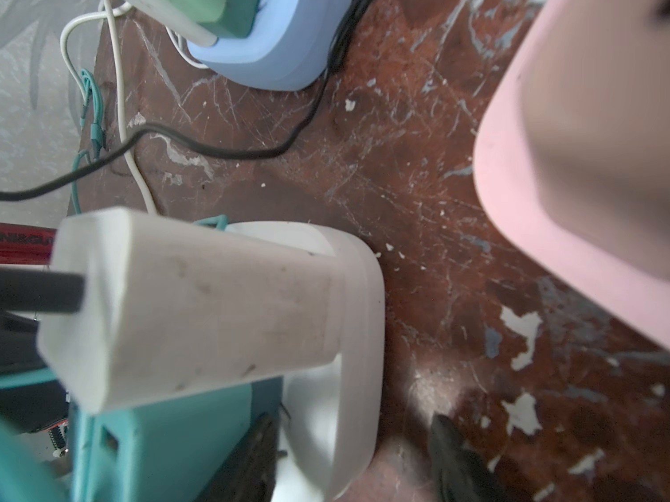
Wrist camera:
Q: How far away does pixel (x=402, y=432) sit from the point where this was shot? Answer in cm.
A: 10.8
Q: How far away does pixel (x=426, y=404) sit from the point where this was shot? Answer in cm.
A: 10.3
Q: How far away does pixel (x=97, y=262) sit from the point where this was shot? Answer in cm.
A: 5.6
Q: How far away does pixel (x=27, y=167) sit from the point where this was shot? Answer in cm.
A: 49.3
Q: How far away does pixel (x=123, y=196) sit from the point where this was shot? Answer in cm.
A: 32.0
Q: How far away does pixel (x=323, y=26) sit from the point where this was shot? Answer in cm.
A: 13.1
